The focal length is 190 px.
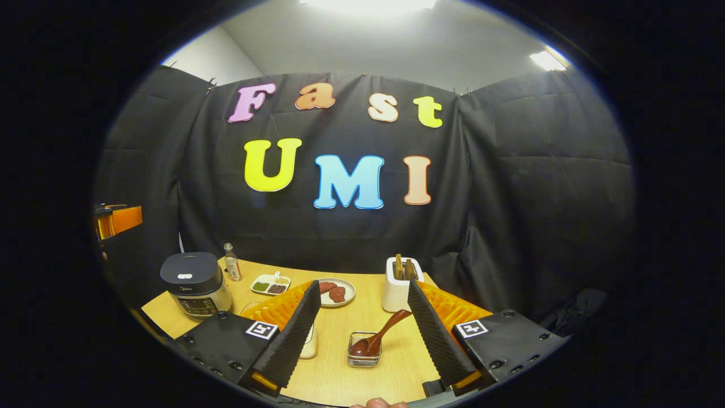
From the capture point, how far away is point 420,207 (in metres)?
1.004

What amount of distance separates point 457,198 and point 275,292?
1.072 metres

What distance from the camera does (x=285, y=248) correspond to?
88.8cm

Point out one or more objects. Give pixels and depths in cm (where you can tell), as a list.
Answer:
- cooker (195, 283)
- holder (399, 287): 51.3 cm
- small glass dish (364, 362)

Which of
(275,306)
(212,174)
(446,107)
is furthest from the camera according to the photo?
(446,107)

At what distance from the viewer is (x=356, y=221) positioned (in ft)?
3.124

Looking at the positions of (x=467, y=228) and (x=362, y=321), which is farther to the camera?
(x=467, y=228)

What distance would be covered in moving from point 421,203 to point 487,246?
478 mm

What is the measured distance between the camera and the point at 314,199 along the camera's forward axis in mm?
908

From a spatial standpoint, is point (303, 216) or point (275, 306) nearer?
point (275, 306)

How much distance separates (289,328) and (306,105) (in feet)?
3.677

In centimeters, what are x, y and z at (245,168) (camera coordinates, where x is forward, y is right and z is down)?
(80.4, -63.0, -23.4)

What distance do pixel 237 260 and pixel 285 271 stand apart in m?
0.255

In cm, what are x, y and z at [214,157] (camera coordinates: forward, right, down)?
(75.3, -86.5, -33.0)

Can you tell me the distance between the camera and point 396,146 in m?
0.971

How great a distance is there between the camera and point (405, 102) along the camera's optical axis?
38.35 inches

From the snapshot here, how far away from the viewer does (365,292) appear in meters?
0.669

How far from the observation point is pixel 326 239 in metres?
0.931
